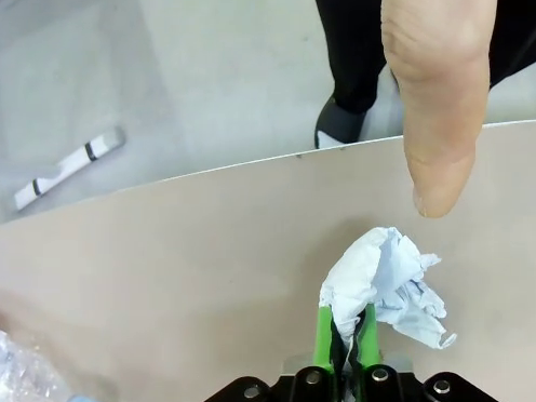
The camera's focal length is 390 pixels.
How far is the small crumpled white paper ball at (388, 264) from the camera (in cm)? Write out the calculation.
Real size: about 3.9 cm
Opposite edges: (387, 324), (390, 227)
Size in pixels = sqrt((390 - 387)^2 + (324 - 227)^2) = 97 px
Depth = focal length * real size / size in pixels = 390 * 3.9 / 97 = 15.7 cm
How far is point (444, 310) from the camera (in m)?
0.161
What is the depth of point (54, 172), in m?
1.013
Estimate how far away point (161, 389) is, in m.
0.177
